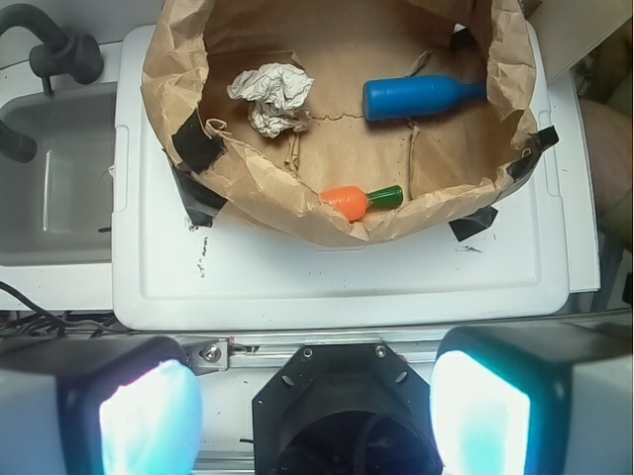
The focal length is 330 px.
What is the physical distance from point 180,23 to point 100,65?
0.585ft

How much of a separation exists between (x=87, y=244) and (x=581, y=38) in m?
0.48

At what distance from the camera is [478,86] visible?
27.2cm

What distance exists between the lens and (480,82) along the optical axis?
274 mm

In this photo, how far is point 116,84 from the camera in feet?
1.02

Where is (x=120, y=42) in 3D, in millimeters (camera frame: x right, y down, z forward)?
(-186, -206, 316)

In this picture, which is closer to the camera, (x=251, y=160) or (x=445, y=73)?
(x=251, y=160)

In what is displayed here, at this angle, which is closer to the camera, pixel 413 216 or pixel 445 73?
pixel 413 216

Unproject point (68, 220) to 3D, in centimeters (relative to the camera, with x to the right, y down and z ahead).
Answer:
(-23.1, -2.2, 31.2)

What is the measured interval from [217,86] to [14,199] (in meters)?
0.24

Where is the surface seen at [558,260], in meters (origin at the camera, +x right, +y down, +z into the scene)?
(0.232, 0.017, 0.280)

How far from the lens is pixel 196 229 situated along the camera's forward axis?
0.963ft

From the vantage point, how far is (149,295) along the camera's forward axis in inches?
11.44

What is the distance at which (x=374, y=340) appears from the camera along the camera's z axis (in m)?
0.28

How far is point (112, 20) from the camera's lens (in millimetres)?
291

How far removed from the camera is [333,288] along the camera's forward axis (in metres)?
0.29

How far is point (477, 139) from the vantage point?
0.949 feet

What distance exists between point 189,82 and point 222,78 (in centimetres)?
11.7

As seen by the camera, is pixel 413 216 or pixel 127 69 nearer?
pixel 413 216

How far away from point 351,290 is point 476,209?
5.31 inches

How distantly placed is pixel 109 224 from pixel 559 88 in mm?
459
